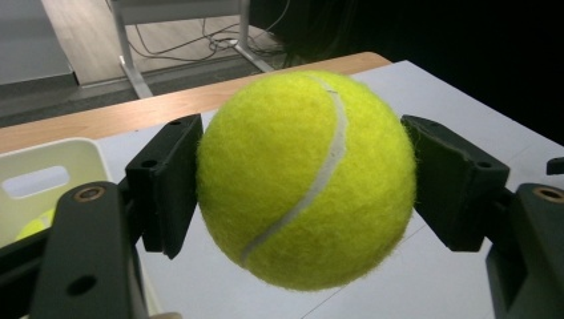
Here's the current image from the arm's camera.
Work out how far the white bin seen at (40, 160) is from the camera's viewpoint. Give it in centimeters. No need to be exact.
Around 22 centimeters
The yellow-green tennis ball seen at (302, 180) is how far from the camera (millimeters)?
Around 70 millimeters
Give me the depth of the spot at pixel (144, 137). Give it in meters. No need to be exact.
Around 0.38 meters
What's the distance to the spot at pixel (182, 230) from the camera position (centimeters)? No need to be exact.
Around 9 centimeters
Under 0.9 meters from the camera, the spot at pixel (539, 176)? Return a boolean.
True
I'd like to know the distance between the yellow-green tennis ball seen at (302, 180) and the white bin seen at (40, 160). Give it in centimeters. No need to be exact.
Around 25 centimeters
